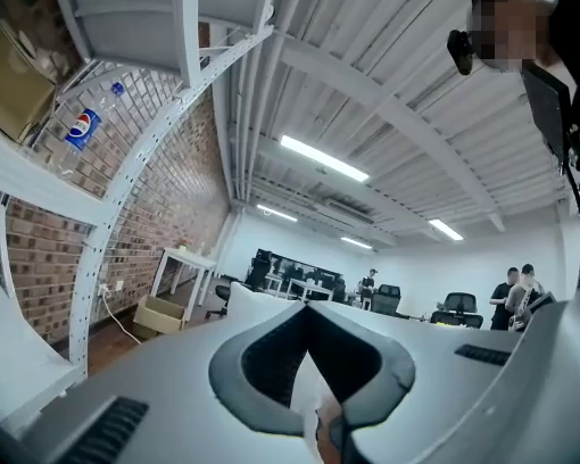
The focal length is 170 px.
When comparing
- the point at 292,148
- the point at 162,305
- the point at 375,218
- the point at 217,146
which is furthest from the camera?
the point at 375,218

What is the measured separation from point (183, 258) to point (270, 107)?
7.722 ft

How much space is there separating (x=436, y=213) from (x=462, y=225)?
35.34 inches

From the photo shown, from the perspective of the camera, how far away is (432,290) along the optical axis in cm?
322.8

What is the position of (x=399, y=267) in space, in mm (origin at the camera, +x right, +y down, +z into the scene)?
(2859, 1019, 3998)

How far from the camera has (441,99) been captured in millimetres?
1073

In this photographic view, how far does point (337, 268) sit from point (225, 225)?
10.106 ft

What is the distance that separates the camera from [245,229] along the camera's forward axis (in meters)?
4.442

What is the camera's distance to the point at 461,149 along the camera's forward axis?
148.5cm

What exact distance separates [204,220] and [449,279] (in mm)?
5461

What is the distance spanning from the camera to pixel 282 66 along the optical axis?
4.667 ft

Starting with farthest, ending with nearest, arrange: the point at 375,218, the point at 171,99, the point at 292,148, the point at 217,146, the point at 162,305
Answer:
the point at 375,218
the point at 217,146
the point at 292,148
the point at 162,305
the point at 171,99

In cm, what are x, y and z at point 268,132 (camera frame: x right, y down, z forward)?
(-38.6, -166.6, 260.1)

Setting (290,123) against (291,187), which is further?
(291,187)

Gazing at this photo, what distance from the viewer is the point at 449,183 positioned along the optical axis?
6.960 ft

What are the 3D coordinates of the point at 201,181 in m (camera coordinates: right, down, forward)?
(-1.323, -0.721, 2.361)

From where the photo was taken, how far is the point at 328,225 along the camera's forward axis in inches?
175.93

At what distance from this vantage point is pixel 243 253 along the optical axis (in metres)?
4.378

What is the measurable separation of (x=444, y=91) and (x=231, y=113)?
9.473 ft

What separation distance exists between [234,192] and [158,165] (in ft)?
10.768

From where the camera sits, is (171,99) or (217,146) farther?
(217,146)

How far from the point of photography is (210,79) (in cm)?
41.1

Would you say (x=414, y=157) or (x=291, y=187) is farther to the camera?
(x=291, y=187)
